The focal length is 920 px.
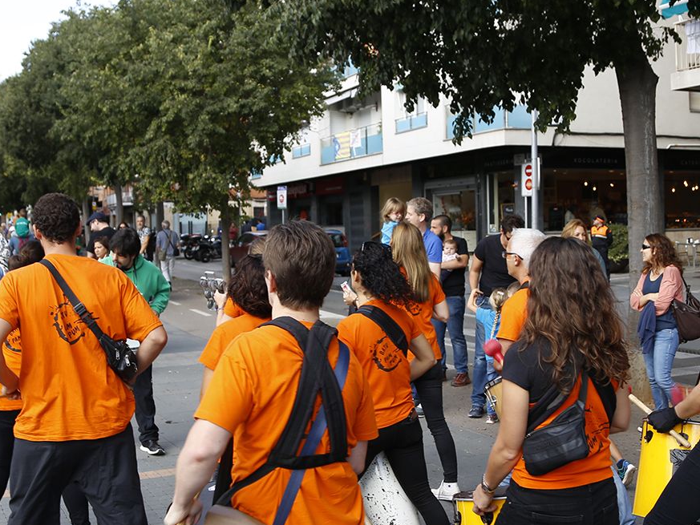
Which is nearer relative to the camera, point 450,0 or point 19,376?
point 19,376

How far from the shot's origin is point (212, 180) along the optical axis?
21.4 meters

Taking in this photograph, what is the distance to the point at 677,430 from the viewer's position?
409cm

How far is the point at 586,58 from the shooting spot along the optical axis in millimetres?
10038

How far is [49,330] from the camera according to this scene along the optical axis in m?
3.71

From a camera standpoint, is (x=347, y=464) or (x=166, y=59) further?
(x=166, y=59)

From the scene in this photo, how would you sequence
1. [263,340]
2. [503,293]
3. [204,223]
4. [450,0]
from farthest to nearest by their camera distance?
[204,223], [450,0], [503,293], [263,340]

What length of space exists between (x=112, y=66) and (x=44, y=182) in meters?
18.4

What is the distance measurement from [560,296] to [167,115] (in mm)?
18532

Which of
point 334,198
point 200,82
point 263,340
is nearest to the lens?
point 263,340

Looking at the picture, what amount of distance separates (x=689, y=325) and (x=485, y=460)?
1853 mm

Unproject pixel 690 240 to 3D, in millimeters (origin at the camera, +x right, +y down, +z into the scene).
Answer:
(10588, -671, 29299)

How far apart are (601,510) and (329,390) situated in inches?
40.0

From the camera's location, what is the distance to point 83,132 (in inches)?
1021

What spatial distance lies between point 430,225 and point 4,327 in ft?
18.0

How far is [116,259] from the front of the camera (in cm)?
660

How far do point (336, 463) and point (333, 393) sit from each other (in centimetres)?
22

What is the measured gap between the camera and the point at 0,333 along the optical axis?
11.9 feet

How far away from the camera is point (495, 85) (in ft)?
32.9

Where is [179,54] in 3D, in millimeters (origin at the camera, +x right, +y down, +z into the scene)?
(-3808, -4640, 20397)

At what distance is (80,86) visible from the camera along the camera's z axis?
79.8ft

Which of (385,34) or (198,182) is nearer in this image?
(385,34)

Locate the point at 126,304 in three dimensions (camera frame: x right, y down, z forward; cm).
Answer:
(-95, 18, 386)
